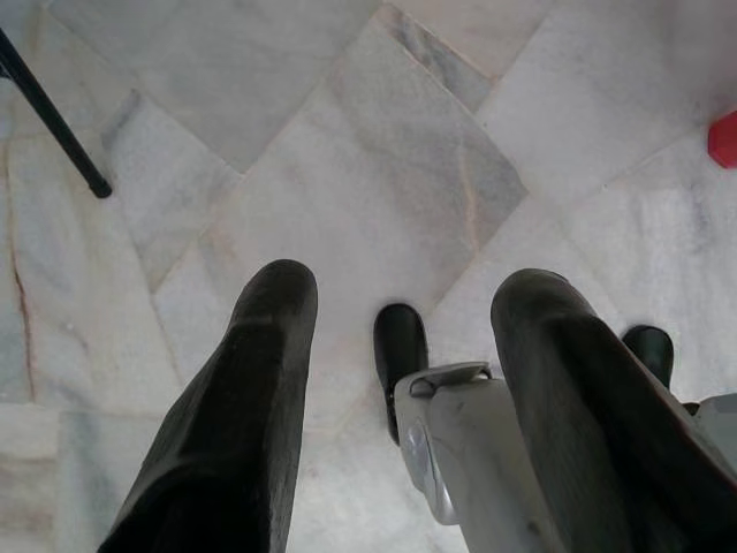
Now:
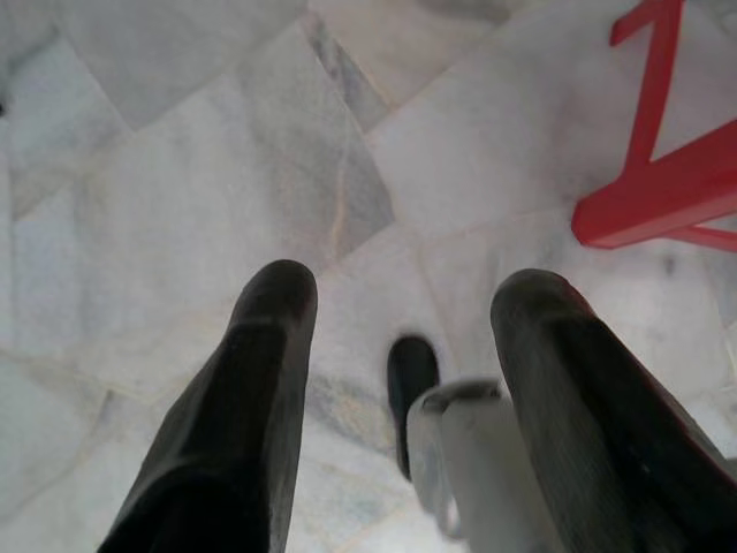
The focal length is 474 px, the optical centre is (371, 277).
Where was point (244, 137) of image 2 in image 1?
[354, 150]
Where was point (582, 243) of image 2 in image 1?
[724, 166]
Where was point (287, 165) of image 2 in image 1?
[404, 166]
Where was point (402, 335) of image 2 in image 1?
hidden
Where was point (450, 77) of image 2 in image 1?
[546, 32]
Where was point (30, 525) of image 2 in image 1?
out of view
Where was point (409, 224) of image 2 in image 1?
[543, 193]
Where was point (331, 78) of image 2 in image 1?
[424, 67]
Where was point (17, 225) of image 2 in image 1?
[156, 295]
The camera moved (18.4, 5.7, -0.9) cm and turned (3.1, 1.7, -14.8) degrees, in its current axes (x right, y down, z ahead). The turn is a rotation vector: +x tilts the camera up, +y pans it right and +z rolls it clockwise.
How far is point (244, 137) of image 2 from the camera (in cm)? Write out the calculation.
In image 1: (354, 150)
Lens distortion: small
Corrected for the turn = (354, 150) rotated by (-3.1, -1.7, 14.8) degrees = (370, 175)
Disparity in x = 370 - 244 = 126 px
Pixels from centre = 370 - 371 = -1 px
Depth = (focal length × move right - pixels from centre × move ahead) / disparity = (474 × 18.4 - (-1) × (-0.9)) / 126 = (8721.6 - 0.9) / 126 = 8720.7 / 126 = 69.2 cm
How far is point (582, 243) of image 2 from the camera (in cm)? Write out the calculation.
In image 1: (724, 166)
Lens distortion: small
Corrected for the turn = (724, 166) rotated by (-3.1, -1.7, 14.8) degrees = (714, 284)
Disparity in x = 714 - 582 = 132 px
Pixels from centre = 714 - 371 = 343 px
Depth = (focal length × move right - pixels from centre × move ahead) / disparity = (474 × 18.4 - 343 × (-0.9)) / 132 = (8721.6 - (-308.7)) / 132 = 9030.3 / 132 = 68.4 cm
